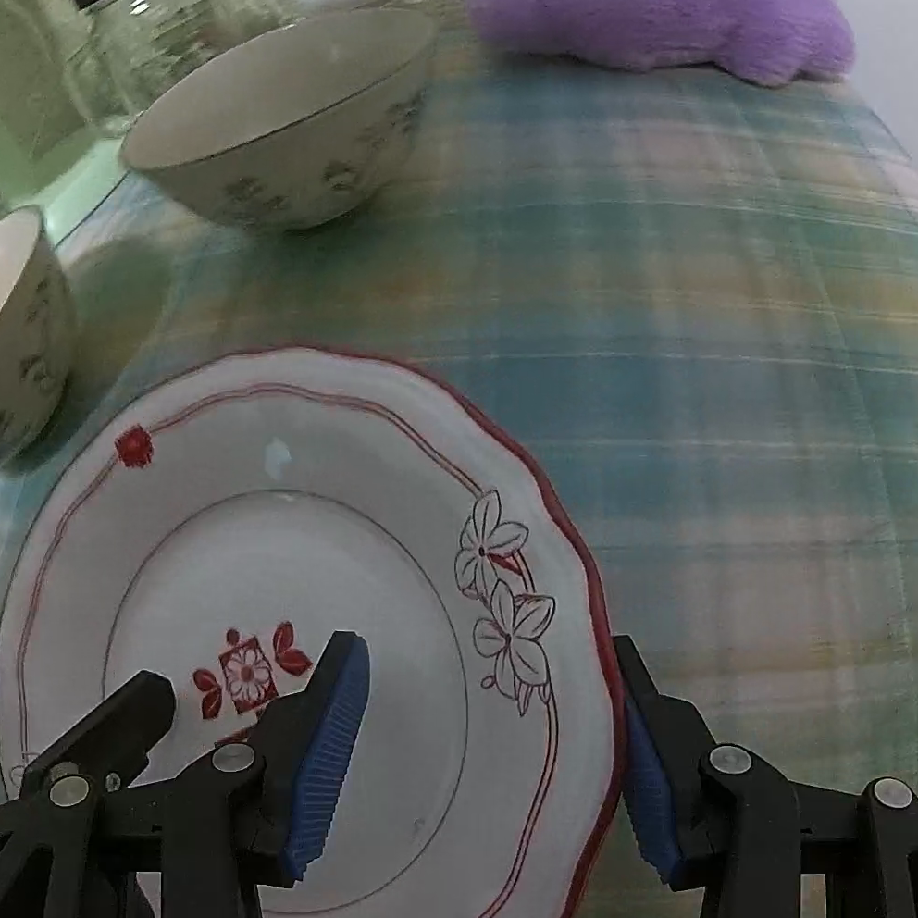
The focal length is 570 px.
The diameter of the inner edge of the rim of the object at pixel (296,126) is 4.4 in.
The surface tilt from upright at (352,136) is 16°.
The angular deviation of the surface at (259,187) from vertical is 17°.
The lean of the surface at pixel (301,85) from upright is 39°.
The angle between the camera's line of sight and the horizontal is 62°.
